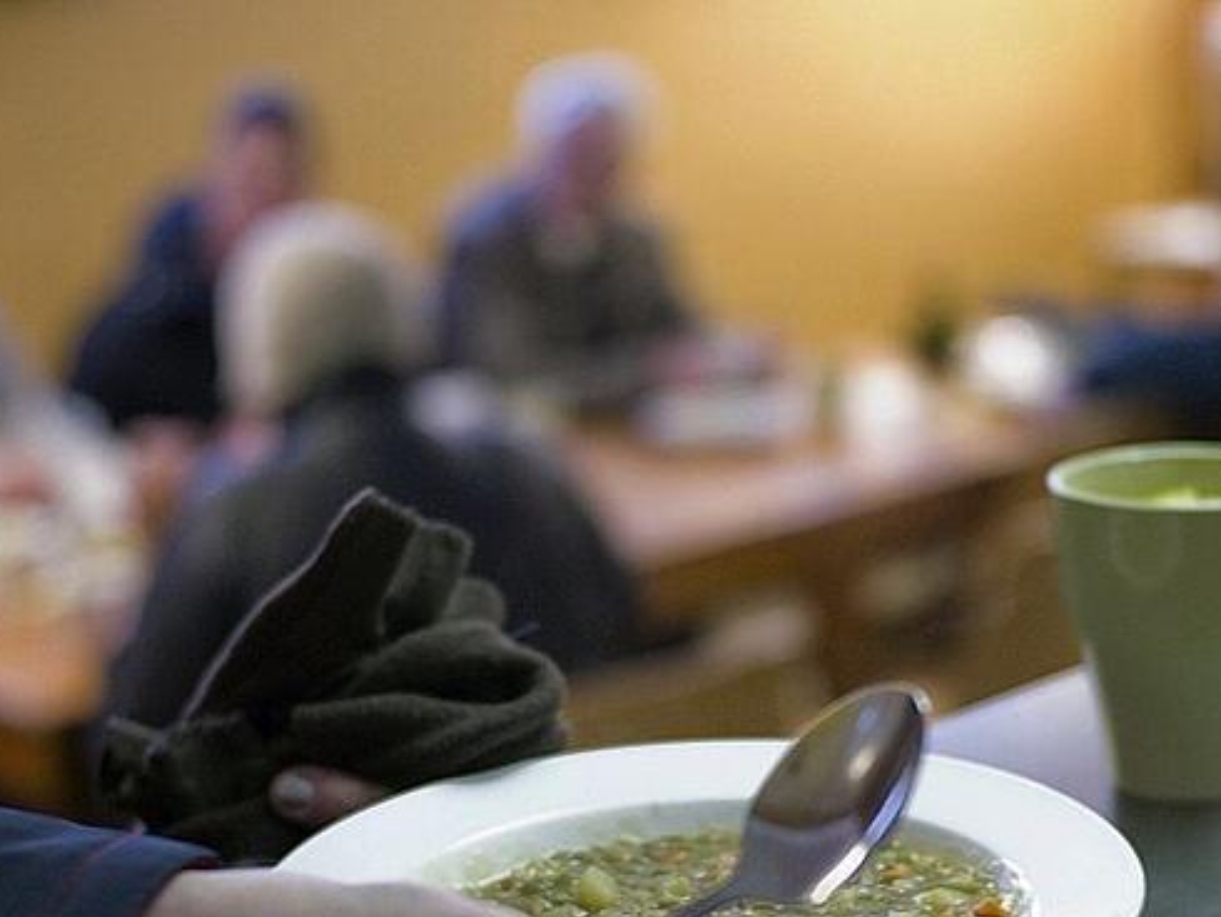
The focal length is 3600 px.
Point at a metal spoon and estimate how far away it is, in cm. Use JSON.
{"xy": [816, 811], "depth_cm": 100.6}
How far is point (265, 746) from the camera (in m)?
1.07
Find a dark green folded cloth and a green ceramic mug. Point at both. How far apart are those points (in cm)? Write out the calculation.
Dark green folded cloth: at (342, 686), depth ≈ 107.2 cm
Green ceramic mug: at (1204, 591), depth ≈ 111.7 cm
Difference across the image ≈ 26.4 cm
Depth difference = 111.7 − 107.2 = 4.5 cm
Total distance = √(difference across the image² + depth difference²) = √(26.4² + 4.5²) = 26.8 cm
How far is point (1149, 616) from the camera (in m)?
1.13
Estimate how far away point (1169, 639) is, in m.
1.12
